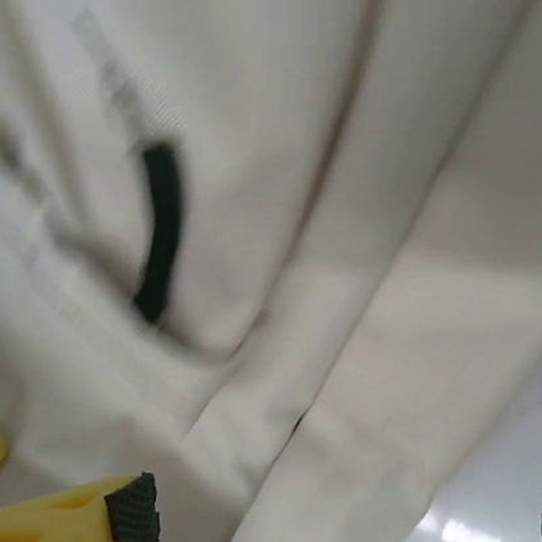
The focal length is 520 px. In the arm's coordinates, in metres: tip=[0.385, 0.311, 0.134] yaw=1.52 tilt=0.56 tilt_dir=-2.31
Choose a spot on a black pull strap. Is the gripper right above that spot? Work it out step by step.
Black pull strap: at (159, 161)
Where the gripper would land: (441, 414)
Gap right in the image ≈ -0.072 m
Gap up in the image ≈ 0.070 m
Image right, in the arm's axes = (cos(yaw), sin(yaw)) = (cos(1.52), sin(1.52)) = (0.051, 0.999)
Image up, in the arm's axes = (-sin(yaw), cos(yaw)) = (-0.999, 0.051)
Move = gap right × image right + gap up × image up = -0.072 × (0.051, 0.999) + 0.070 × (-0.999, 0.051) = (-0.074, -0.068) m
Target = tip + move = (0.385, 0.311) + (-0.074, -0.068) = (0.311, 0.243) m
Distance to move = √((-0.074)² + (-0.068)²) = 0.100 m
Lined up (within 0.02 m)? 0.100 ≥ 0.02, so no
